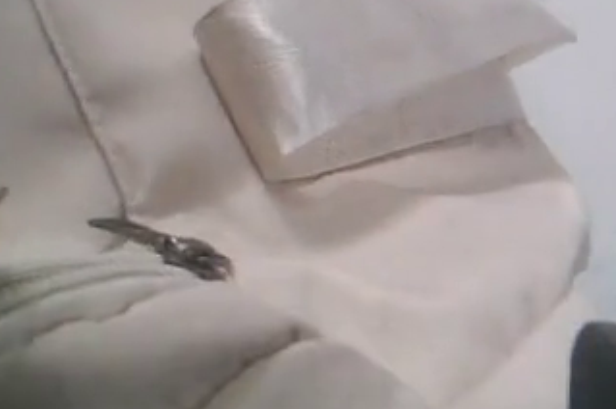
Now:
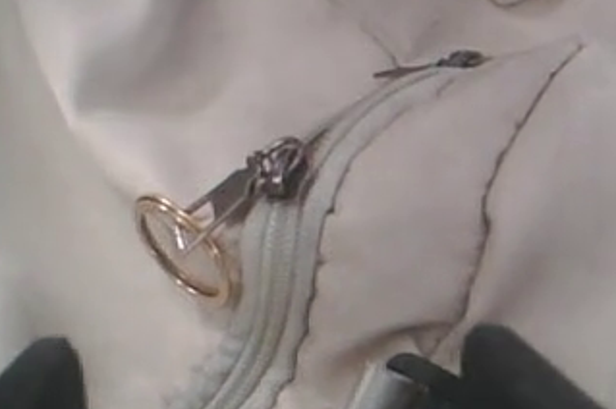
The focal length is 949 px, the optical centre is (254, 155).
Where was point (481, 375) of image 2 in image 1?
on the gripper
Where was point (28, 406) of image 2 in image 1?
on the gripper
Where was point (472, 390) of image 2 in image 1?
on the gripper
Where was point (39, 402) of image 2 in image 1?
on the gripper
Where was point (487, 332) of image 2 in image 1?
on the gripper
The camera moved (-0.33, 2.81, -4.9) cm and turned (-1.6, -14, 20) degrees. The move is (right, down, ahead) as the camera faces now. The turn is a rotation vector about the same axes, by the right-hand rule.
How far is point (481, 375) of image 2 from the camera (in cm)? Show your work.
In image 1: it moves with the camera, so can't triangulate
Estimated depth ≈ 10.5 cm
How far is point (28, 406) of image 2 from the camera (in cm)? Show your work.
In image 1: it moves with the camera, so can't triangulate
Estimated depth ≈ 9.8 cm
